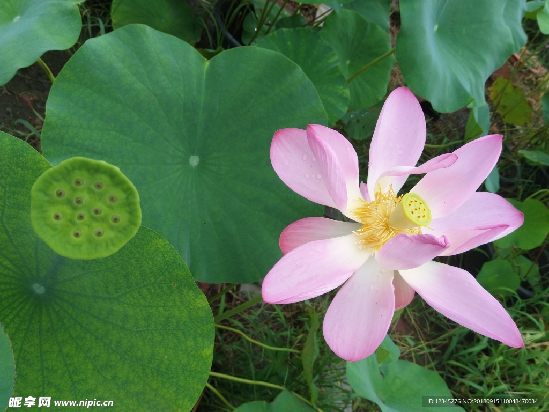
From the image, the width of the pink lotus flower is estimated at 18.6 cm.
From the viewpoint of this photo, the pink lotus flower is 39.7 cm away.
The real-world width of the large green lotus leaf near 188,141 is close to 24.0 cm.
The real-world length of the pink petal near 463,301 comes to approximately 10.1 cm.
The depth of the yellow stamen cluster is 39.9 cm.
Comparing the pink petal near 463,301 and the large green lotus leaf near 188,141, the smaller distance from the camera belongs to the pink petal.
